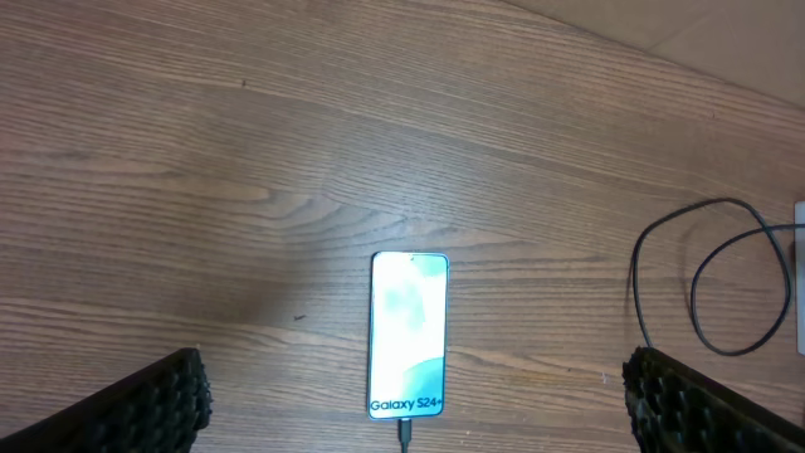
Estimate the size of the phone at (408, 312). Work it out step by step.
Physical size ≈ 15.5 cm
Endpoints: (405, 416), (410, 253)
Apparent size = √((410 - 405)² + (416 - 253)²) = 163 px
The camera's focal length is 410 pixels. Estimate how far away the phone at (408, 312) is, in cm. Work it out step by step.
Depth = focal length · physical size / apparent size = 410 · 15.5 / 163 = 39.0 cm
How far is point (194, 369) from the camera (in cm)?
8.4
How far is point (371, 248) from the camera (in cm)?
39.4
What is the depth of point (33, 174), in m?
0.32
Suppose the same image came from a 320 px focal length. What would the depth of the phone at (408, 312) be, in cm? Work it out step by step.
Depth = focal length · physical size / apparent size = 320 · 15.5 / 163 = 30.4 cm
